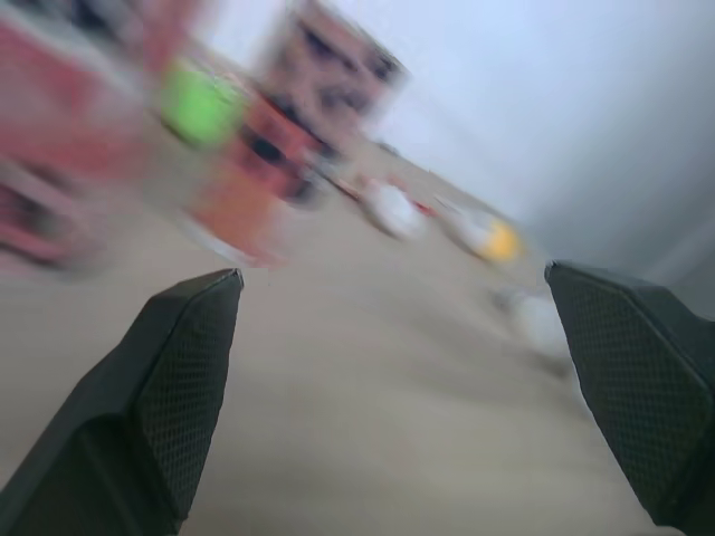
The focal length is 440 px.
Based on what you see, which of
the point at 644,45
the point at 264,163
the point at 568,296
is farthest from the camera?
the point at 644,45

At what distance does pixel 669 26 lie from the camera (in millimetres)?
818

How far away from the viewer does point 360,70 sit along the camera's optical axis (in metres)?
0.220

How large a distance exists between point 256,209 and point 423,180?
56.9 cm

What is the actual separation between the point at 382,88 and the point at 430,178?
0.593 meters

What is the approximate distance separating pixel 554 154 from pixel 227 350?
3.066ft

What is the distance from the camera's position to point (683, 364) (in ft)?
0.198

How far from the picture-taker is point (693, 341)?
0.063 m

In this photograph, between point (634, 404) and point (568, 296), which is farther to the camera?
point (568, 296)

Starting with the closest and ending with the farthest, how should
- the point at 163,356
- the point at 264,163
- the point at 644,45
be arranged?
the point at 163,356
the point at 264,163
the point at 644,45

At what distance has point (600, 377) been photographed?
8.0 centimetres

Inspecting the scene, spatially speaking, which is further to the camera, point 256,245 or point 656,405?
point 256,245

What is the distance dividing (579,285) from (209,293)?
0.237ft

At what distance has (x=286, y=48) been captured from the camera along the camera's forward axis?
22.2 cm

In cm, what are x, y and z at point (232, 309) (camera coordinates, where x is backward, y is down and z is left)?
(-9.7, 0.9, 2.8)

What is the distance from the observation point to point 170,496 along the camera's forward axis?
0.210ft

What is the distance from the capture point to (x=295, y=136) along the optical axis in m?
0.234

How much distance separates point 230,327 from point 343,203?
0.388 metres

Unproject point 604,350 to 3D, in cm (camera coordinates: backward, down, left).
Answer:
(-7.9, 1.5, -4.4)

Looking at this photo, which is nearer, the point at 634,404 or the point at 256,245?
the point at 634,404

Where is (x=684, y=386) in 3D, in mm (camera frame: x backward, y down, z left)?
(-60, 17, -45)

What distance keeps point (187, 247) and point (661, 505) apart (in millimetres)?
247

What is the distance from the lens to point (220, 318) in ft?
0.290
